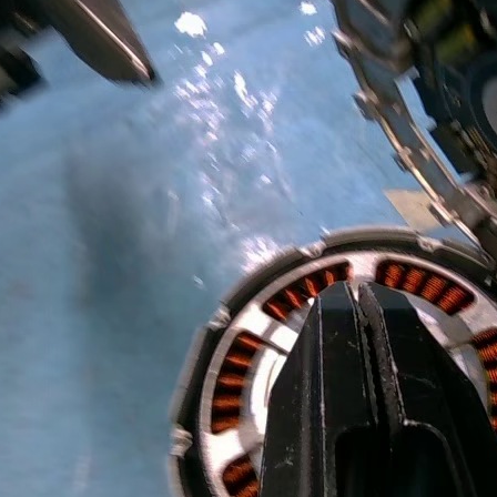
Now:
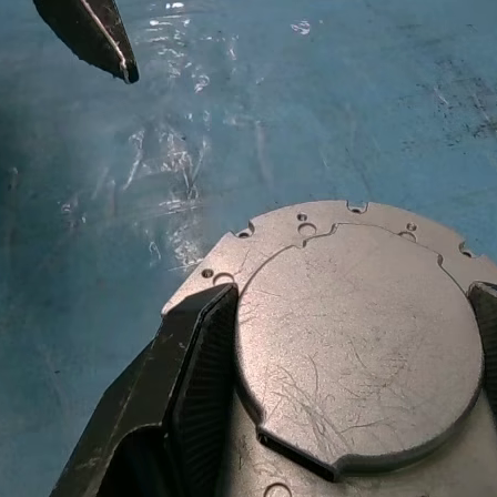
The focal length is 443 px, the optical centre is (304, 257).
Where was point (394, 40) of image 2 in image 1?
hidden
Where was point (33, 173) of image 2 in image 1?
[94, 241]
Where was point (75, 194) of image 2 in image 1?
[129, 250]
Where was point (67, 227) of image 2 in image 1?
[126, 280]
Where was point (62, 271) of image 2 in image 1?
[127, 317]
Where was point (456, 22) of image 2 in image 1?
out of view
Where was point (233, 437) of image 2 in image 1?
moved
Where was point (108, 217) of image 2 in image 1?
[158, 263]
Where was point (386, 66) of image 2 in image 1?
hidden
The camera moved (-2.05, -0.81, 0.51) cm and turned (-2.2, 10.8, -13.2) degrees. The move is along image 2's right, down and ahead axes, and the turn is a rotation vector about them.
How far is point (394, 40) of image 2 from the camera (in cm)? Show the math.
Same point in image 1: hidden, so can't triangulate
Estimated depth ≈ 27.6 cm
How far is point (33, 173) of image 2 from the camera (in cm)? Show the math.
Same point in image 1: (94, 241)
Lens distortion: small
Corrected for the turn = (94, 241) rotated by (2.2, -10.8, 13.2) degrees = (-7, 157)
Parallax in x = -7 - 33 = -40 px
Pixels from centre = -7 - 304 = -311 px
Depth = (focal length · move right - pixels from centre · move ahead) / parallax = (443 · (-2.05) - (-311) · 0.51) / (-40) = (-908.15 - (-158.61)) / (-40) = -749.54 / (-40) = 18.7 cm
